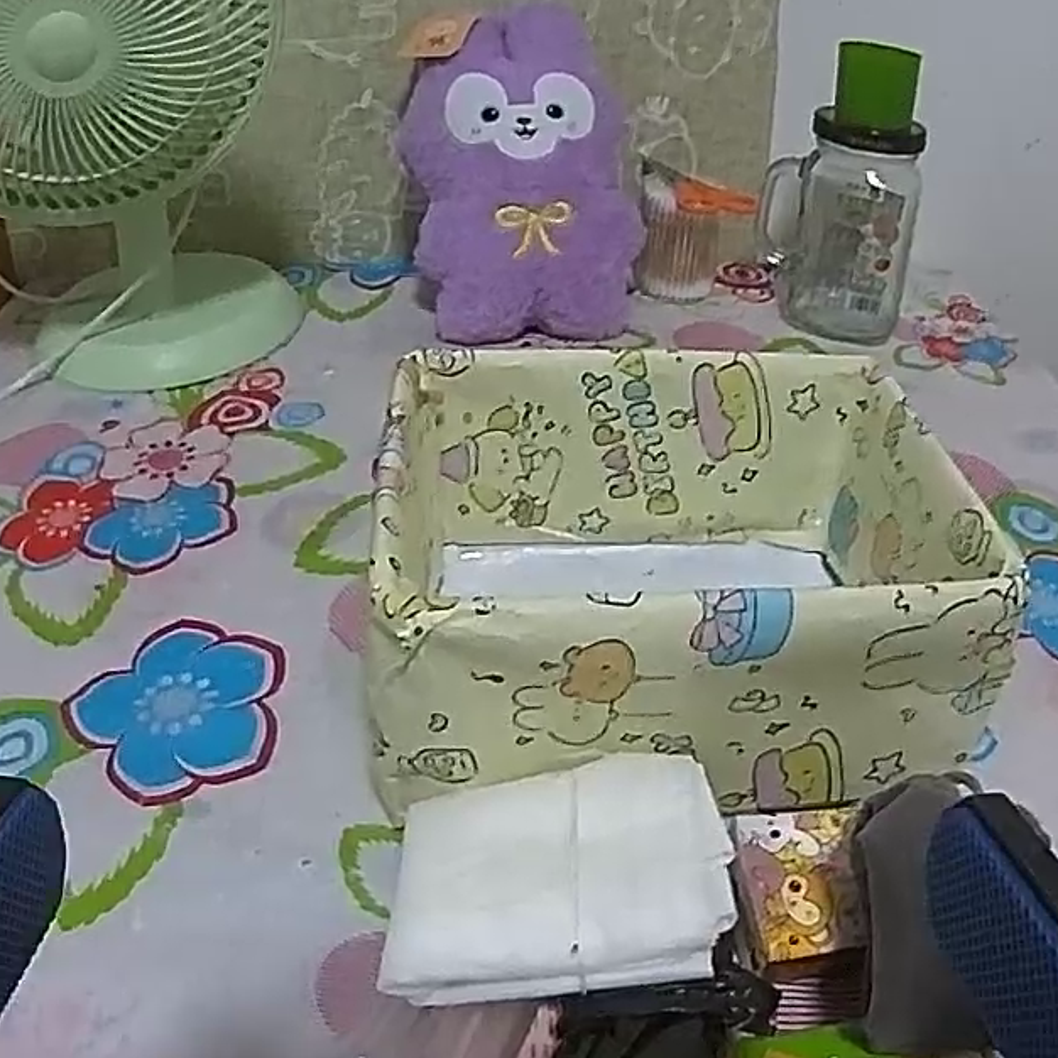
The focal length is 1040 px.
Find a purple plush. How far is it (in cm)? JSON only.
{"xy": [511, 142], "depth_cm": 59.1}
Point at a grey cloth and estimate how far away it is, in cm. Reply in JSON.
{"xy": [915, 1011], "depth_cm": 22.3}
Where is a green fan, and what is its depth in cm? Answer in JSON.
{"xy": [70, 27], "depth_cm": 41.7}
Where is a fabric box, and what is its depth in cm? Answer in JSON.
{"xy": [839, 692], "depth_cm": 29.3}
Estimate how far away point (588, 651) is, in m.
0.272
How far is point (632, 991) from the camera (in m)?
0.237
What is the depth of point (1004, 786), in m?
0.334
